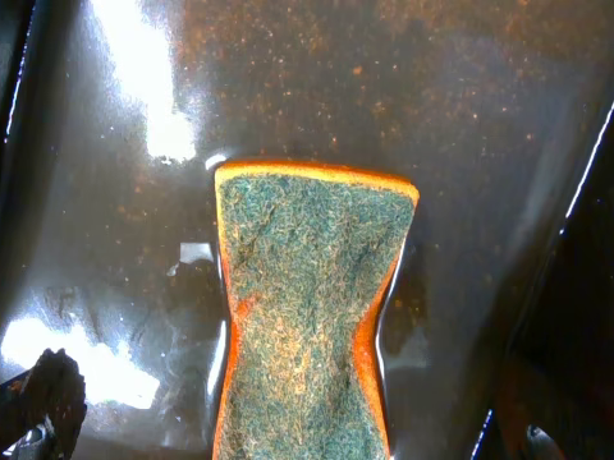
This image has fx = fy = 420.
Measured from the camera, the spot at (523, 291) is 137mm away.
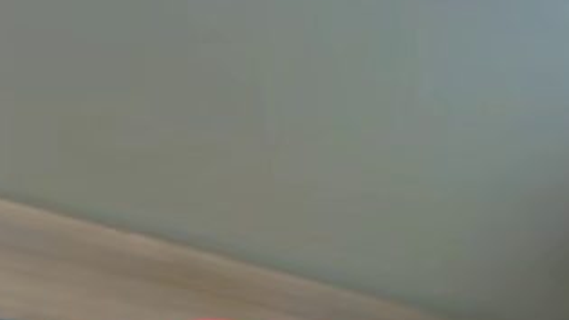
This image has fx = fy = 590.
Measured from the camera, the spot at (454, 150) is 714mm away.
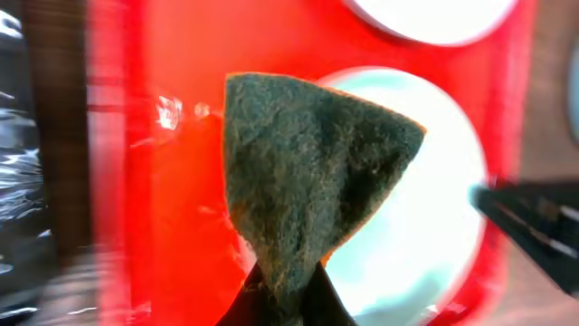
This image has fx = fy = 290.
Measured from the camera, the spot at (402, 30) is 201mm away.
